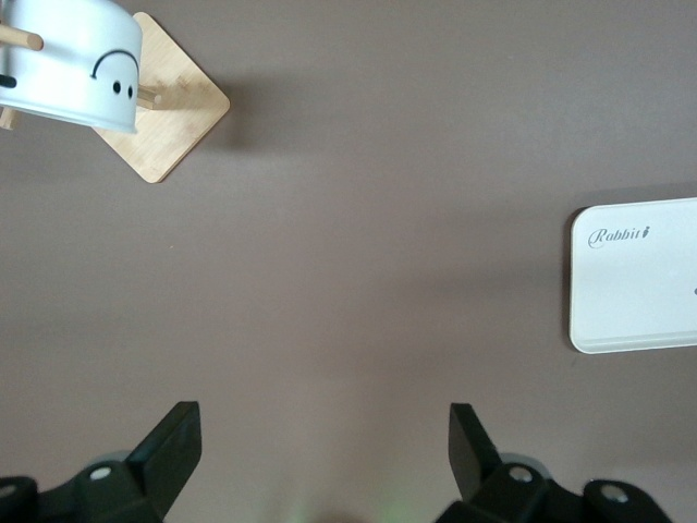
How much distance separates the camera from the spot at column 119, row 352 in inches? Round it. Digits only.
25
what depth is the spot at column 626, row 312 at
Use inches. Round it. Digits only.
24
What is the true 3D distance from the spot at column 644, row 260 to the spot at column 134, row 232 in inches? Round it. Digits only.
29
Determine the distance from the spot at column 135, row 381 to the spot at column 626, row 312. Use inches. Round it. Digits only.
29
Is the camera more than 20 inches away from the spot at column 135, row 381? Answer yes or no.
yes
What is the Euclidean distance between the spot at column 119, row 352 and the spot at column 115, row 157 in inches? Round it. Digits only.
11
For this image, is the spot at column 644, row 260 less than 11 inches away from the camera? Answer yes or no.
no
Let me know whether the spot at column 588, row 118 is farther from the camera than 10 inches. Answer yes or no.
yes
